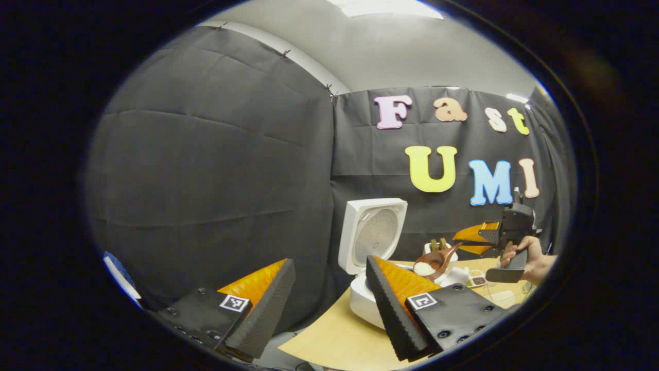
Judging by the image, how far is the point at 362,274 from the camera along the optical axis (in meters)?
0.47

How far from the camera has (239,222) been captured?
58.1cm

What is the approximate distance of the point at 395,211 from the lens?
497mm

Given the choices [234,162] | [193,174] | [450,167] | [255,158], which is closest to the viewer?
[193,174]

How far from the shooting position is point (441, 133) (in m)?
0.86

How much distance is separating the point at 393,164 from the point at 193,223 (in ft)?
3.66

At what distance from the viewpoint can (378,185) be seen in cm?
103.6

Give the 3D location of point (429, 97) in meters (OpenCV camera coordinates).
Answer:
(0.760, -0.789, 0.912)

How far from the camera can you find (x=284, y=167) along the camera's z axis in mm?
823

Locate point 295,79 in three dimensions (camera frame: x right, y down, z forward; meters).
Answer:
(-0.233, -0.827, 0.870)

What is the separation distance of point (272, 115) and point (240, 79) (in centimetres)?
28.9

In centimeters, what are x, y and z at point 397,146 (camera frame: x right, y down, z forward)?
(45.5, -31.3, 101.2)

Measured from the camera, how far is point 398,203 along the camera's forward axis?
475 mm

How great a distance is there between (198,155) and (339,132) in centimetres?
102.0

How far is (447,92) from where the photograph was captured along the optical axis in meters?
0.82

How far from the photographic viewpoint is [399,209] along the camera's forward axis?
1.665ft

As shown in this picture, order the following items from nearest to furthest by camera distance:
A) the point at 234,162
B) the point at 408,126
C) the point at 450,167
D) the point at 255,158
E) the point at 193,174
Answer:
the point at 193,174, the point at 234,162, the point at 255,158, the point at 450,167, the point at 408,126

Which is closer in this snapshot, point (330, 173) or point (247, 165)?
point (247, 165)

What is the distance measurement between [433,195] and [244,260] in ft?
3.56

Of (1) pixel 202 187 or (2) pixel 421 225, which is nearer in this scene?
(1) pixel 202 187

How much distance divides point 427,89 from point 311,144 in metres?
1.06

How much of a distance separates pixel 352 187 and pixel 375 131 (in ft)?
1.62

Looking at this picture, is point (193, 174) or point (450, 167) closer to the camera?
point (193, 174)
